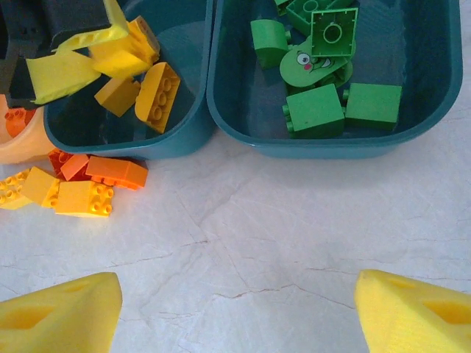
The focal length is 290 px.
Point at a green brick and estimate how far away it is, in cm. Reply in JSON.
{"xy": [372, 103], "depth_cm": 22.7}
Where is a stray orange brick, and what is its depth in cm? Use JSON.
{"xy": [120, 173], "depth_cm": 26.7}
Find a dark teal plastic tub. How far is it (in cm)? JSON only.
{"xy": [408, 40], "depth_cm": 24.5}
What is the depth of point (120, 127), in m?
0.317
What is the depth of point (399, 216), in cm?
21.9
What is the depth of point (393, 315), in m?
0.072
